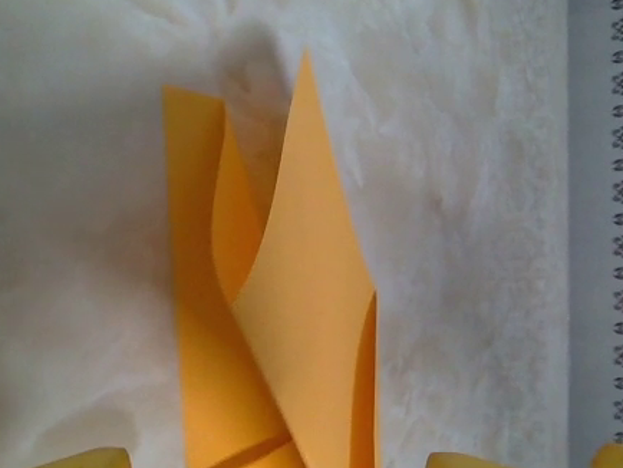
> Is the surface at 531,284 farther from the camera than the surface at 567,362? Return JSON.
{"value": false}
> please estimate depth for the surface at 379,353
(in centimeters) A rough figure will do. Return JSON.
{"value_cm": 22}
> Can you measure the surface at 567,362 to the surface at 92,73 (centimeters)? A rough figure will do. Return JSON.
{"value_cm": 59}
